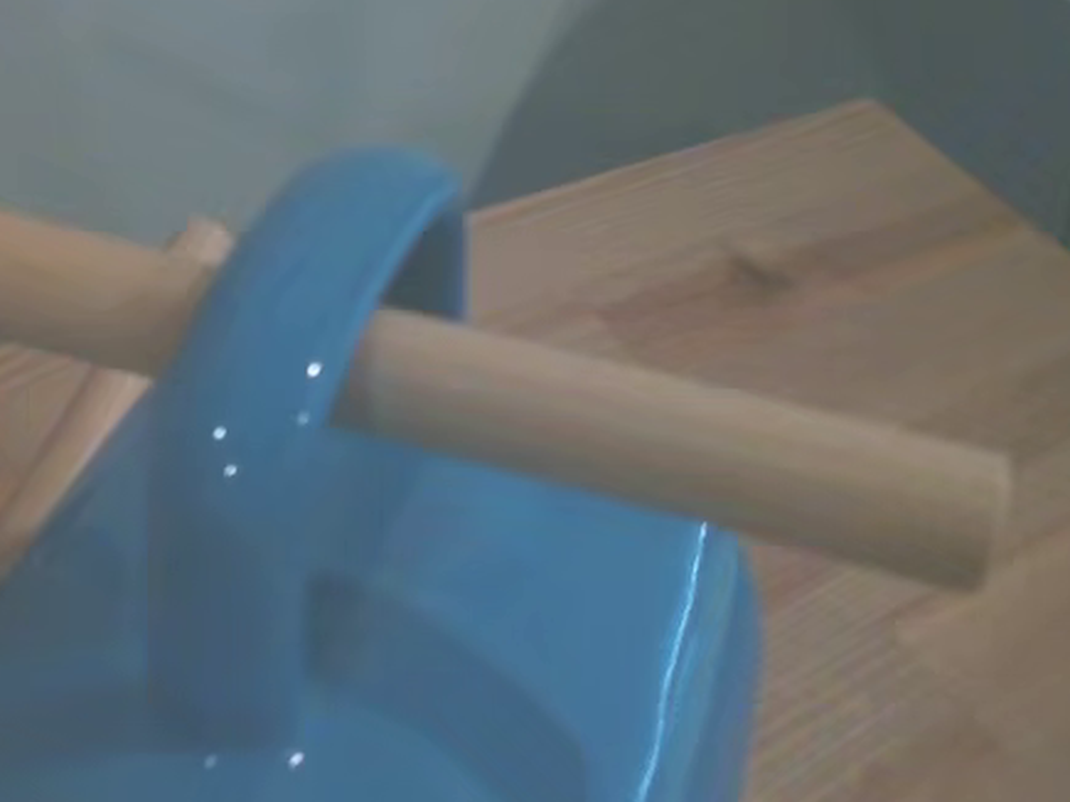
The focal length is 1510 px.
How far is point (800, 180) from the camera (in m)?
0.523
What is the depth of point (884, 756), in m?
0.357
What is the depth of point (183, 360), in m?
0.104
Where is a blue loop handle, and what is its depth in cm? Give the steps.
Position in the image: (360, 232)
Edges: (162, 720), (391, 151)
Apparent span = √((391 − 162)² + (720 − 151)²) = 613 px
Physical span ≈ 4.7 cm
Distance from the camera = focal length × physical span / apparent span = 1510 × 4.7 / 613 = 11.6 cm
